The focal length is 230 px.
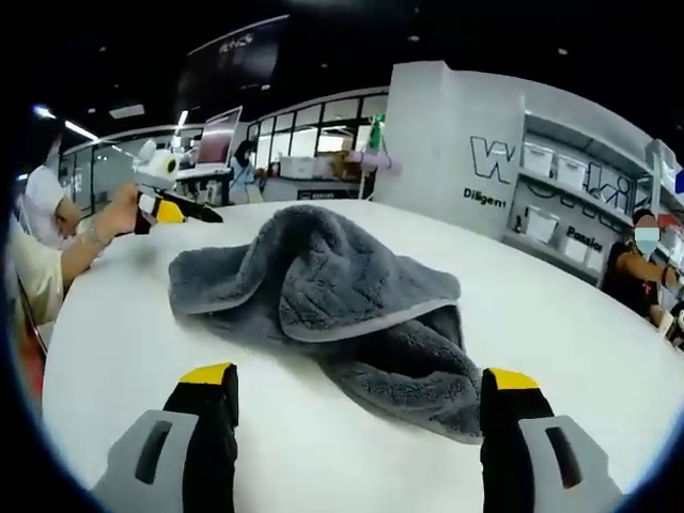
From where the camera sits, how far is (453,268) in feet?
1.37

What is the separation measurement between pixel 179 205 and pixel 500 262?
0.74 m

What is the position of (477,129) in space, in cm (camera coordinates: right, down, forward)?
(139.6, -155.1, 193.7)

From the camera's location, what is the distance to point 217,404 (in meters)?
0.07

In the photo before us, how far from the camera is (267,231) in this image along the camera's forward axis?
0.18 m

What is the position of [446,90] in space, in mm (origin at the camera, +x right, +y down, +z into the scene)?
(1106, -2116, 1928)

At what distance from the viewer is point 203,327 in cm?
17.8

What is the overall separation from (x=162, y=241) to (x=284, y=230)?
0.38 meters

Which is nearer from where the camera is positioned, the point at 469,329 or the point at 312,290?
the point at 312,290

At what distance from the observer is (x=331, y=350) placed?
17.3cm

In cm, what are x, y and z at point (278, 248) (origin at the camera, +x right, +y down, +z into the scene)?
(-6.5, -1.6, 18.7)

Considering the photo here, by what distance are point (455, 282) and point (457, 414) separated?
0.20 metres

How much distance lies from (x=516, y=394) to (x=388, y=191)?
2.89 meters

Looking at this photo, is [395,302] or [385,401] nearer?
[385,401]

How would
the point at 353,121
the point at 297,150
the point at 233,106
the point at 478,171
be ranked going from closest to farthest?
the point at 233,106, the point at 478,171, the point at 353,121, the point at 297,150

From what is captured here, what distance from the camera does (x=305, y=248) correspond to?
0.18 metres

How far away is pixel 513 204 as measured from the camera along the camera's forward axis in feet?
6.29

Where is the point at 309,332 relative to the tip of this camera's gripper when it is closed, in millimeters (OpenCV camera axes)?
(-42, -10, 22)

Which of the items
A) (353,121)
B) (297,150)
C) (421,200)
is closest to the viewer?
(421,200)

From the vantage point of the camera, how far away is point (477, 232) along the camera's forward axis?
228.3 cm

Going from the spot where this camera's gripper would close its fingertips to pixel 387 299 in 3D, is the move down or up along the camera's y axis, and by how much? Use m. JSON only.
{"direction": "up", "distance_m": 0.032}

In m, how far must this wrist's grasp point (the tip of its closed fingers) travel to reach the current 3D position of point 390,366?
0.03

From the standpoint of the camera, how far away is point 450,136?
2.14 meters

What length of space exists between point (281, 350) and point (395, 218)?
28.63 inches

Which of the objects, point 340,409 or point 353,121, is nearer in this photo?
point 340,409

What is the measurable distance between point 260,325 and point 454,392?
155 millimetres

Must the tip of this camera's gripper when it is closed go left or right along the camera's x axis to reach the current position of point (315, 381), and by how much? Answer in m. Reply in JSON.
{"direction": "left", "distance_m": 0.040}
